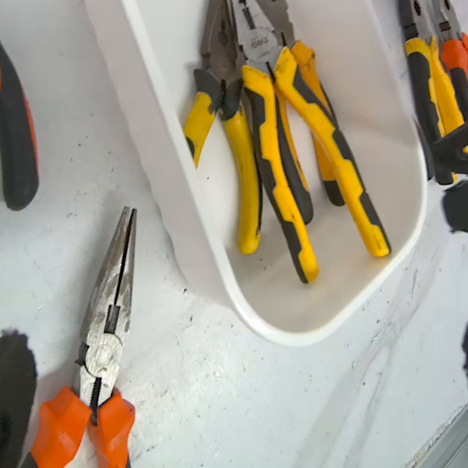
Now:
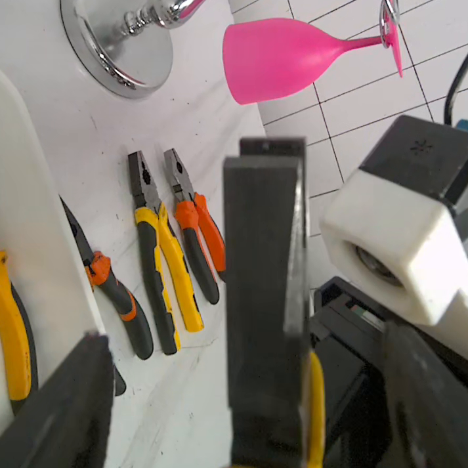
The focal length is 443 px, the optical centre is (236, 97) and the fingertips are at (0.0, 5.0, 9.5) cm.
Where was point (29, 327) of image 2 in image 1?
[335, 122]
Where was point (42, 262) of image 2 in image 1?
[349, 61]
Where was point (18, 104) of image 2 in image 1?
out of view
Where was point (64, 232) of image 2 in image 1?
[376, 30]
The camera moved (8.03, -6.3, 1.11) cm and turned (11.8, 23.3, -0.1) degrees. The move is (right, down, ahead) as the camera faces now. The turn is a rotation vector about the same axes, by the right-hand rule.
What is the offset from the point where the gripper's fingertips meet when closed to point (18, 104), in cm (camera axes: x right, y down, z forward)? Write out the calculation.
In image 1: out of view, so can't triangulate
Estimated depth ≈ 28.2 cm
Right of the camera = (x − centre x) × depth / focal length = (18 − 236) × 28.2 / 443 = -13.9 cm
Down from the camera = (y − centre y) × depth / focal length = (104 − 97) × 28.2 / 443 = 0.4 cm
From the fingertips = (right, down, depth) − fingertips = (-13.9, 0.4, 28.2) − (0.0, 5.0, 9.5) = (-13.9, -4.6, 18.7) cm
Between the fingers? no
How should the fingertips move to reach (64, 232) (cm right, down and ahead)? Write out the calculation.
In image 1: (376, 30)
Lens distortion: small
Corrected for the turn = (376, 30) rotated by (-11.8, -23.3, 0.1) degrees = (190, 124)
Disparity in x = 190 − 64 = 126 px
Pixels from centre = 190 − 236 = -46 px
Depth = (focal length × move right − pixels from centre × move ahead) / disparity = (443 × 8.03 − (-46) × 1.11) / 126 = (3557.29 − (-51.06)) / 126 = 3608.35 / 126 = 28.6 cm
Right of the camera ≈ -11.2 cm
Down from the camera ≈ 8.2 cm
From the fingertips = (right, down, depth) − fingertips = (-11.2, 8.2, 28.6) − (0.0, 5.0, 9.5) = (-11.2, 3.2, 19.1) cm
Between the fingers? no
